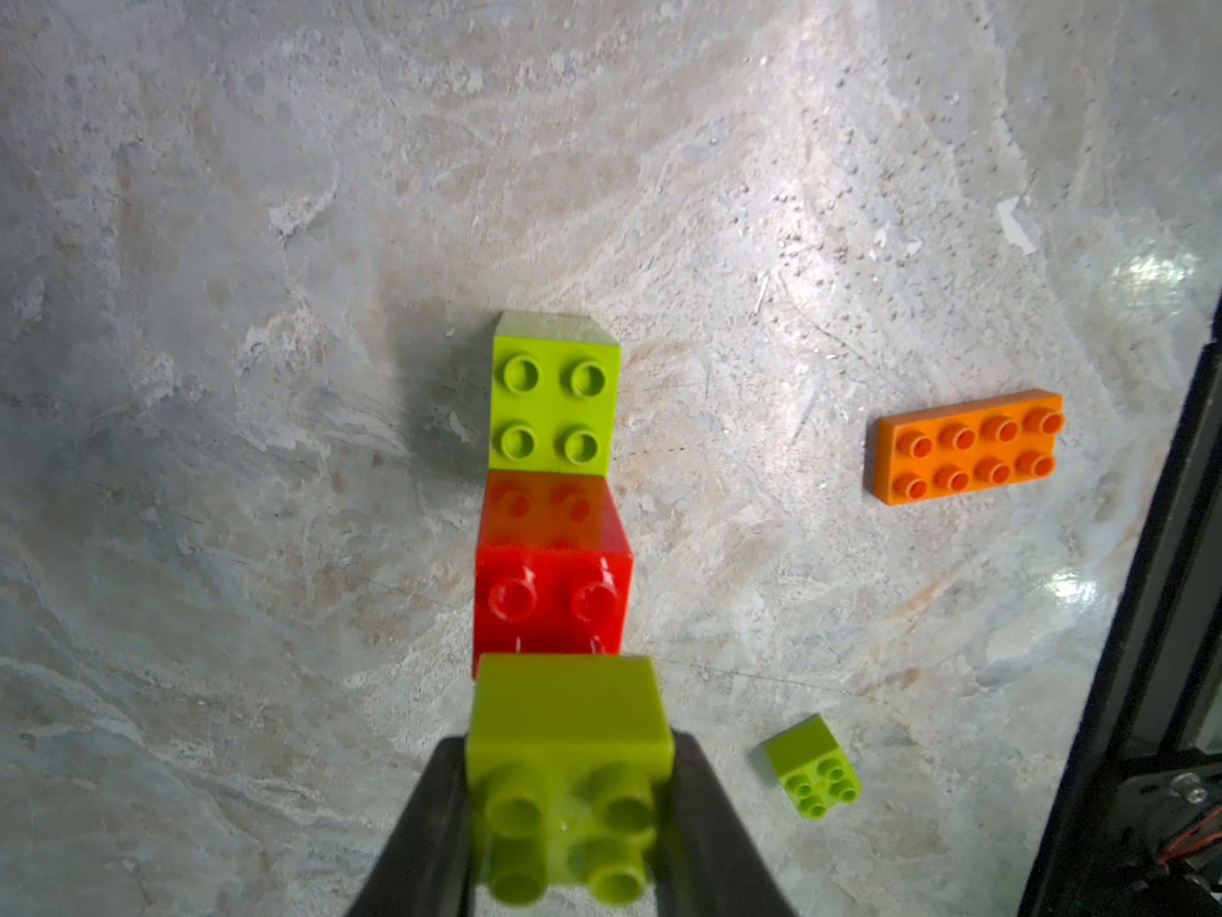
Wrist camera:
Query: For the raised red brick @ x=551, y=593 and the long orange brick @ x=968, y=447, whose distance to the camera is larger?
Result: long orange brick
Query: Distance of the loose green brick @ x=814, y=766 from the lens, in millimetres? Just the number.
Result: 247
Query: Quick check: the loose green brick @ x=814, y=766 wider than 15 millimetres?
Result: yes
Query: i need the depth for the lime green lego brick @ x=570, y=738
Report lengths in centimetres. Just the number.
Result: 7.8
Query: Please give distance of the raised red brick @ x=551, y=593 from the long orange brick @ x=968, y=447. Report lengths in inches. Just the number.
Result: 7.1
